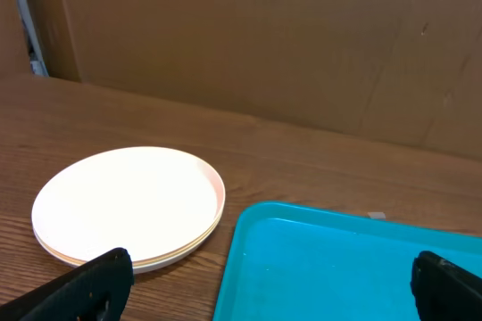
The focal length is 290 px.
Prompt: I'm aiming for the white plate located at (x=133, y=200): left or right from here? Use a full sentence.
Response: The white plate located at (x=133, y=200) lies to the gripper's left.

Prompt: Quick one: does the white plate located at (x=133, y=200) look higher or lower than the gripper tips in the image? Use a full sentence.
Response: The white plate located at (x=133, y=200) is higher in the image.

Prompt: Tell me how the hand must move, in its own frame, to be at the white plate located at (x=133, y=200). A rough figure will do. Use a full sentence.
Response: Move 0.17 meters to the left, 0.12 meters down and 0.22 meters forward.

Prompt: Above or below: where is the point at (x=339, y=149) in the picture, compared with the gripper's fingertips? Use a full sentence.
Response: The point at (x=339, y=149) appears above the gripper's fingertips in the picture.

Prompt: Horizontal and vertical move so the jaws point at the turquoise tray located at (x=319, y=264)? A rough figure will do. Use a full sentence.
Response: Before approaching the turquoise tray, the arm must first move 0.05 meters to the right and 0.16 meters down.

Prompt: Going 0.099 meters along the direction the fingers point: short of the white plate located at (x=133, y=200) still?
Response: Yes

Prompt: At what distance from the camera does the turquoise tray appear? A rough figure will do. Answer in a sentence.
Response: The distance between the camera and the turquoise tray comes out to 0.30 meters.

